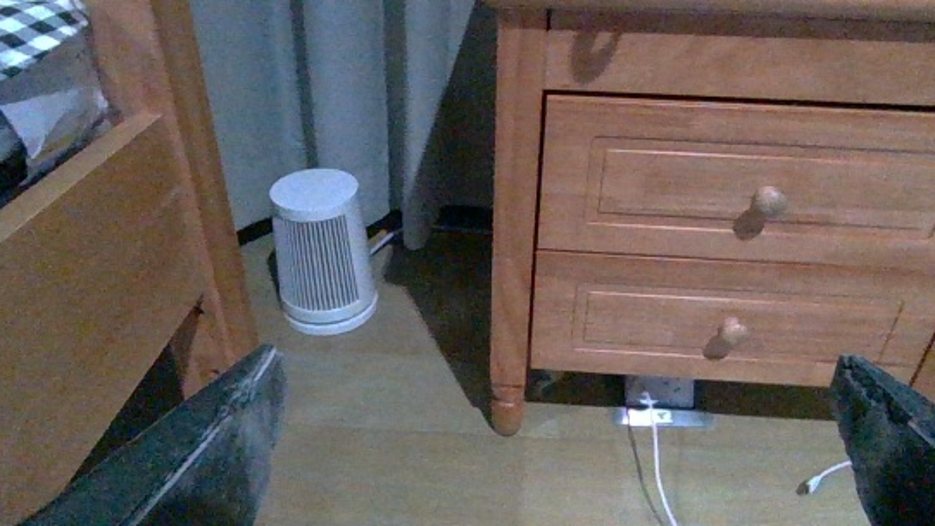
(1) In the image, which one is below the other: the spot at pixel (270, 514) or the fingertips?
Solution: In the image, the spot at pixel (270, 514) is below the fingertips.
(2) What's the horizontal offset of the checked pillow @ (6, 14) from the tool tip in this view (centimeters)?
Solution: Approximately 28.7cm left.
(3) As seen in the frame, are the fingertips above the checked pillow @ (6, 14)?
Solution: No.
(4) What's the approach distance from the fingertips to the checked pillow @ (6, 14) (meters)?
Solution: 0.321m from the fingertips.
